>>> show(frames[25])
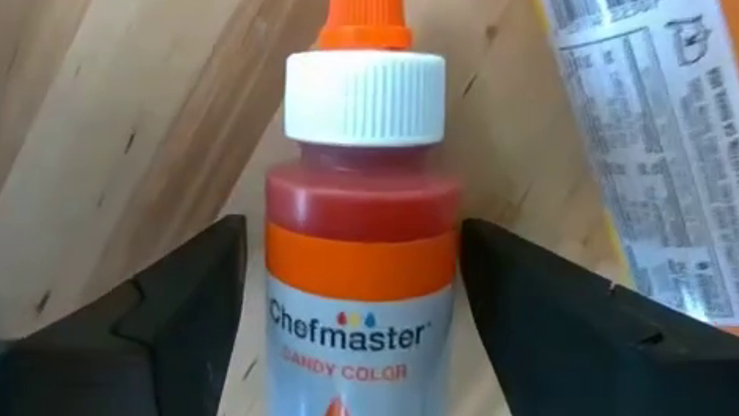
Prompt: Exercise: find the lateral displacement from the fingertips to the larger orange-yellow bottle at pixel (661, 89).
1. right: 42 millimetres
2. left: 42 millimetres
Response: 1.

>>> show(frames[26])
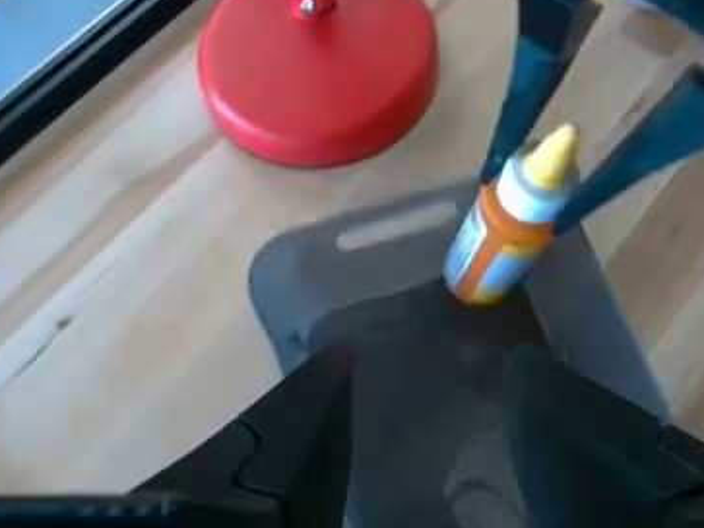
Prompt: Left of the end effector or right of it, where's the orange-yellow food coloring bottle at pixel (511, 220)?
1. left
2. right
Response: 2.

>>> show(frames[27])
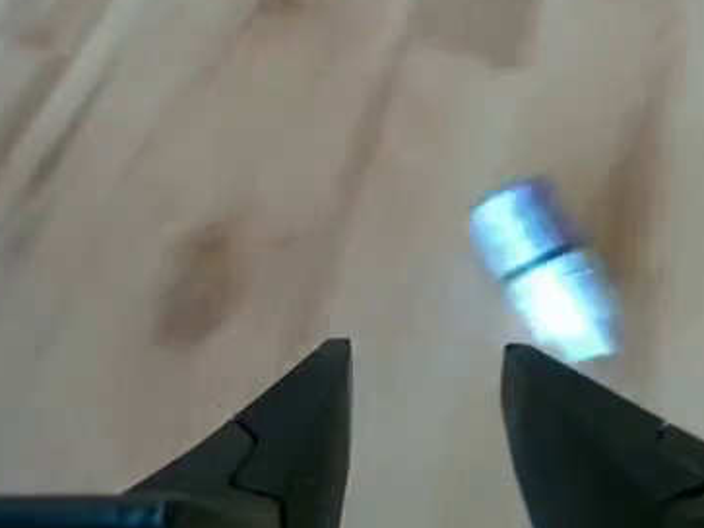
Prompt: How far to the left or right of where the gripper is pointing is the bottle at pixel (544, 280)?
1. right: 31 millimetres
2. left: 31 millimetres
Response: 1.

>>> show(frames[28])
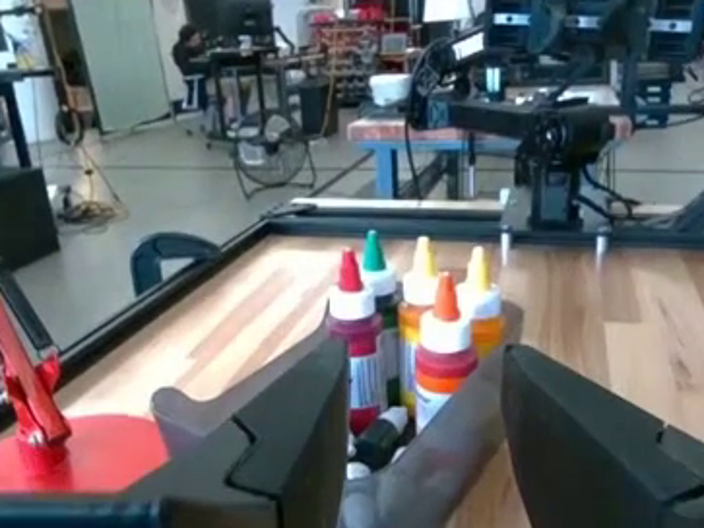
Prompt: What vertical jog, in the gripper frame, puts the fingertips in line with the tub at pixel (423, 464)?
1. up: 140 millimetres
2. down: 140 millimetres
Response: 2.

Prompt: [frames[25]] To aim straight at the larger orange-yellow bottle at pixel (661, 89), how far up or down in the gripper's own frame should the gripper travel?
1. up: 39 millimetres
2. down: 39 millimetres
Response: 1.

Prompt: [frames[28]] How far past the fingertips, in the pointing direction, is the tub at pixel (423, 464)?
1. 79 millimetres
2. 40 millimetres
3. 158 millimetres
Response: 3.

